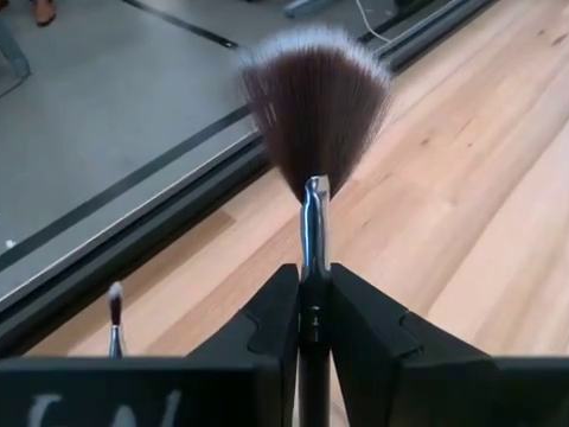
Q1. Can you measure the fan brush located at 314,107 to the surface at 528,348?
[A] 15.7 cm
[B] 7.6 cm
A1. A

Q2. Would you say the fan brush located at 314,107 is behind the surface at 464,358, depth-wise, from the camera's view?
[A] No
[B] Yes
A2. B

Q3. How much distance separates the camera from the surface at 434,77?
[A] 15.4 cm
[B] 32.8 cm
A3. B

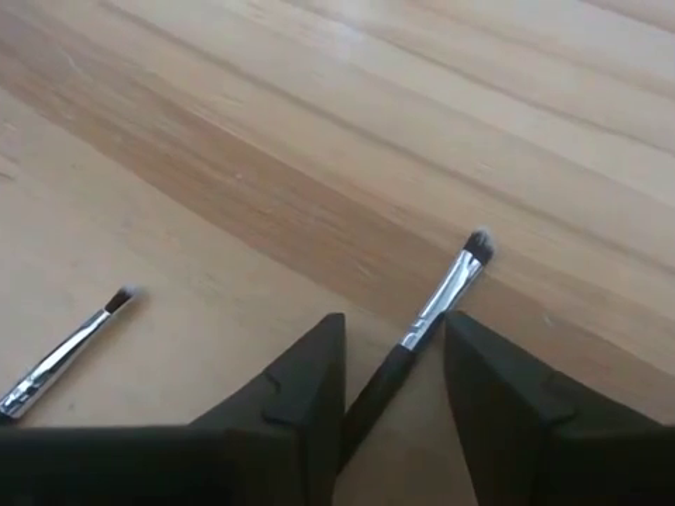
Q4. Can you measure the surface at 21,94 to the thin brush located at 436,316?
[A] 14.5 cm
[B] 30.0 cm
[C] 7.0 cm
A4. A

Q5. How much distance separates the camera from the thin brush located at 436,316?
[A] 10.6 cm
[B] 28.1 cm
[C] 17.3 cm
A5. A

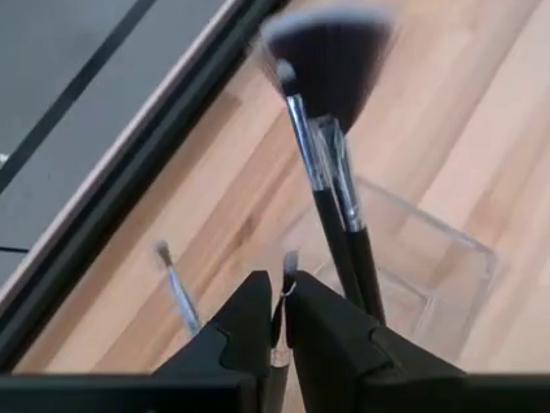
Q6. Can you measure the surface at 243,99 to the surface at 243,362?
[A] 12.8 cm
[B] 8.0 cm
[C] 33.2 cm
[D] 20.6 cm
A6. D

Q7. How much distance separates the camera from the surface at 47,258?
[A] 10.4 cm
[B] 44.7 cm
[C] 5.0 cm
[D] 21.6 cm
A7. D

